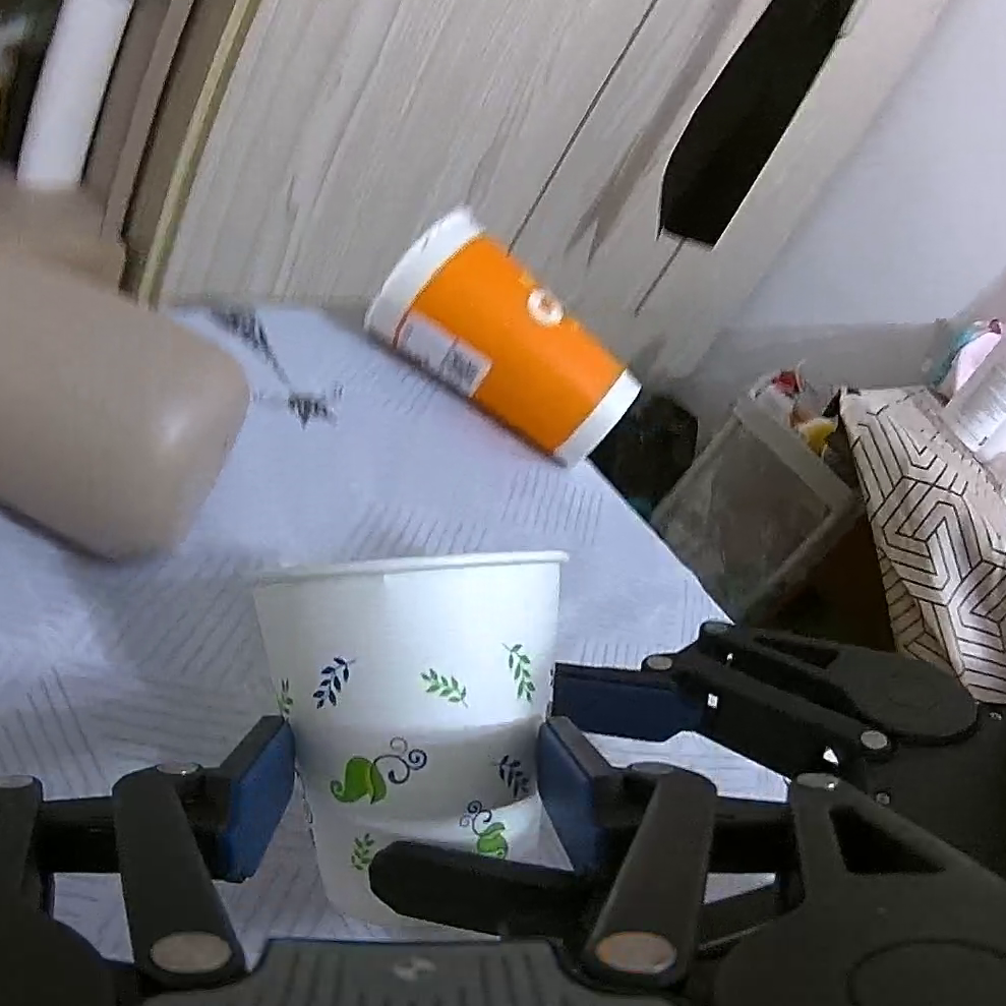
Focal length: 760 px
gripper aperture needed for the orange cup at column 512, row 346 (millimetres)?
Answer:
The orange cup at column 512, row 346: about 71 mm.
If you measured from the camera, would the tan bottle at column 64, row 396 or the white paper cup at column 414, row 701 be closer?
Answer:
Should be the white paper cup.
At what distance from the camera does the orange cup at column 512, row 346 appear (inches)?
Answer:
14.5 in, roughly.
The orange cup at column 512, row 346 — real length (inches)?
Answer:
Roughly 5.4 in.
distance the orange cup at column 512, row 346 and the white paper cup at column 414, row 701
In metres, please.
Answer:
My estimate is 0.266 m.
